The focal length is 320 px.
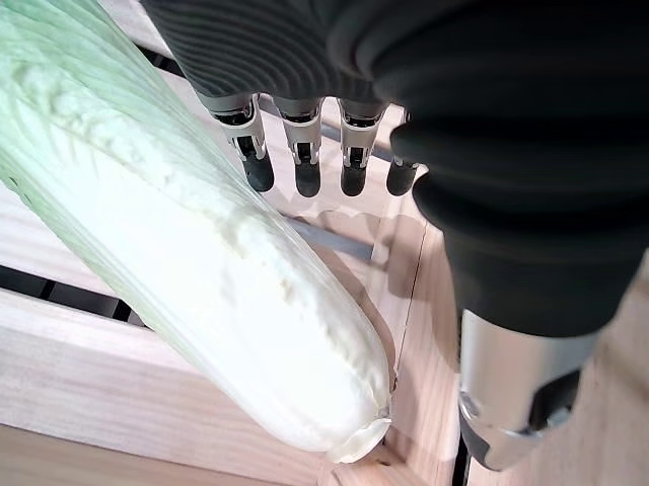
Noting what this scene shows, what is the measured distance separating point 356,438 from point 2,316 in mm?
198

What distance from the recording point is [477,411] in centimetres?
8.2

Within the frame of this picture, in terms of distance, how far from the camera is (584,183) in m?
0.047

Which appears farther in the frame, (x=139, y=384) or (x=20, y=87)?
(x=139, y=384)

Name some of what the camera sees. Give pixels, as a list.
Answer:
- cabbage (194,263)

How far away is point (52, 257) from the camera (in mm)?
182

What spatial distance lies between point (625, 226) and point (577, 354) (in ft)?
0.101

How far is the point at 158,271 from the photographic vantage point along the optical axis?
5.53 inches

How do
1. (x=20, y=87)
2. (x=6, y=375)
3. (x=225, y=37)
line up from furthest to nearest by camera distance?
1. (x=6, y=375)
2. (x=20, y=87)
3. (x=225, y=37)

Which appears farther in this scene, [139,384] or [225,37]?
[139,384]

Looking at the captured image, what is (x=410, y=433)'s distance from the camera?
18.1 cm

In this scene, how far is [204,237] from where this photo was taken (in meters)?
0.135

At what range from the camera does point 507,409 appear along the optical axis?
76mm

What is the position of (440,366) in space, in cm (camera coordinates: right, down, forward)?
(6.5, 6.3, 19.3)

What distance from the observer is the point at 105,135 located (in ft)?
0.403

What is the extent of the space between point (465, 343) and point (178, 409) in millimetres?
168

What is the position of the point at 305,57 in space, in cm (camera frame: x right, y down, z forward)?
(-0.6, -4.4, 6.8)

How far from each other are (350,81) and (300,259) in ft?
0.270
